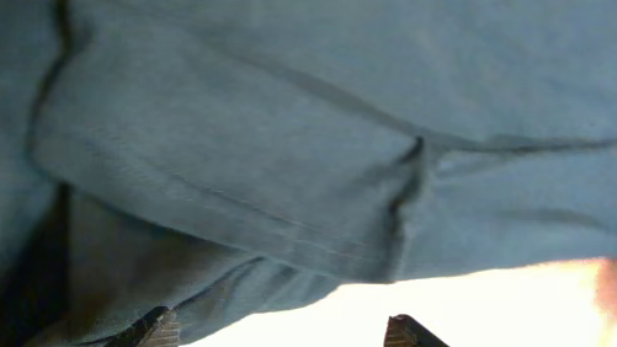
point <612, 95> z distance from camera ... 35 centimetres
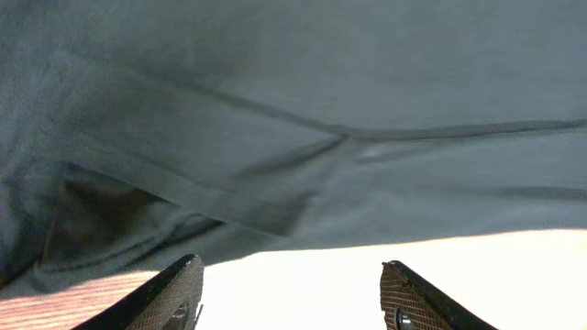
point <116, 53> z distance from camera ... 16 centimetres
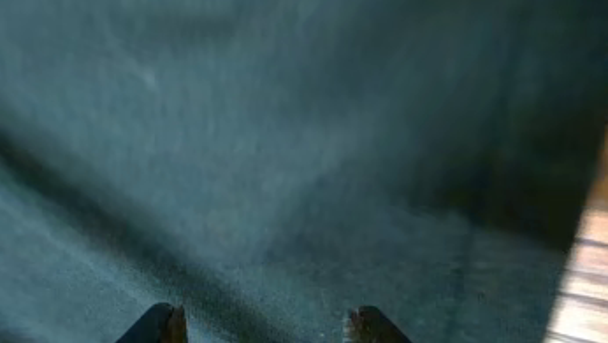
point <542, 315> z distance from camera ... 12 centimetres
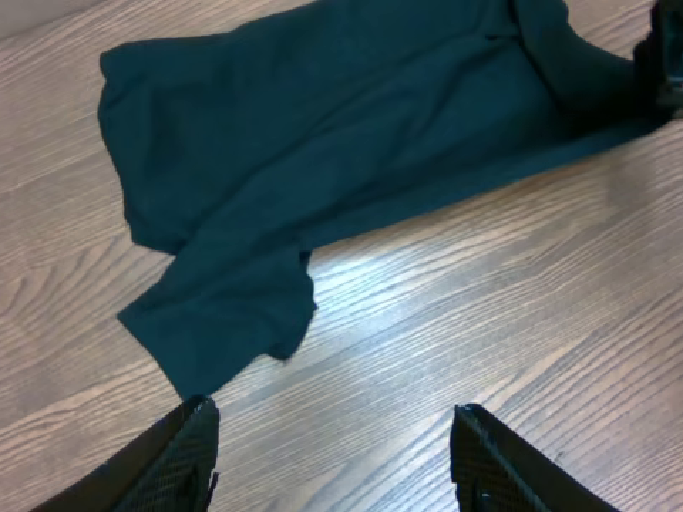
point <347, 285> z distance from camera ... 44 centimetres
